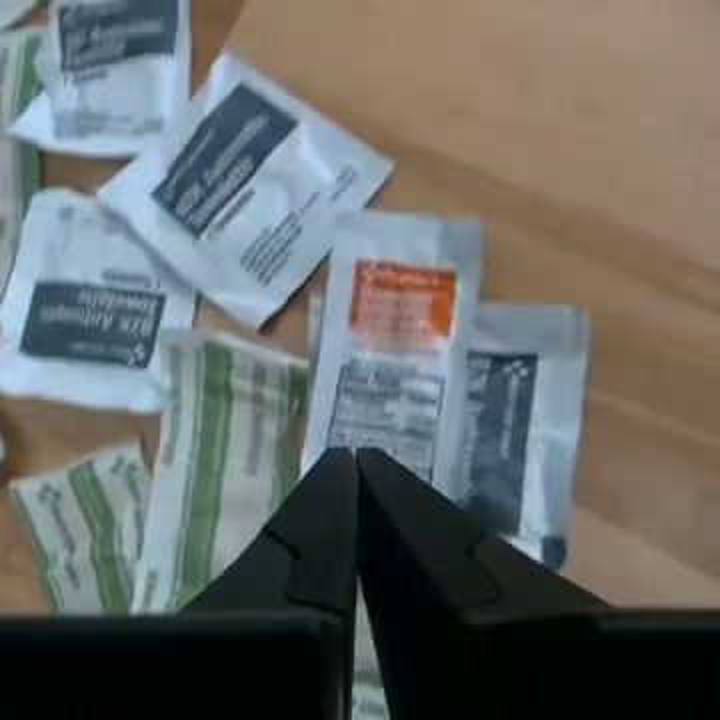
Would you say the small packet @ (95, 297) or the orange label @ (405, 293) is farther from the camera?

The small packet

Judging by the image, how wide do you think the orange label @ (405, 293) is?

Approx. 0.8 in

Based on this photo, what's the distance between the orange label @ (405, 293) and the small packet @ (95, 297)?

Approx. 3.0 in

